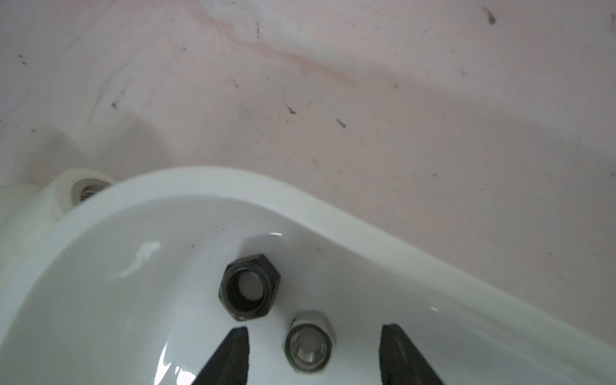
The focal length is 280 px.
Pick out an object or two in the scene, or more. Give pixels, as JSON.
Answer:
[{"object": "storage box", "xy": [202, 180]}]

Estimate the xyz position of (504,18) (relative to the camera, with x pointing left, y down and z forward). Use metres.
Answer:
(-0.084, -0.069, 0.116)

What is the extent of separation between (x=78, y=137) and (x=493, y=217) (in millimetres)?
184

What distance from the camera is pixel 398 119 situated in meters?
0.117

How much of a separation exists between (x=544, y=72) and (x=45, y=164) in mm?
222

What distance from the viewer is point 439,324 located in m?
0.110

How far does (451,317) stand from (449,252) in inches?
0.90

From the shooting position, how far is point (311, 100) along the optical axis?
0.397 ft

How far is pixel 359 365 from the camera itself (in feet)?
0.369

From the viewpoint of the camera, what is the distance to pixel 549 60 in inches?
4.46

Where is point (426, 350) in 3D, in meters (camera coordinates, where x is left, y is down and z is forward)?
(-0.046, 0.057, 0.110)

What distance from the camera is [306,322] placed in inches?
4.23

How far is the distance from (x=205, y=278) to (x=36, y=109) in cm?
11.1

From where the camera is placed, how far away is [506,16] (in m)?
0.116

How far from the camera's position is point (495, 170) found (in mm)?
113
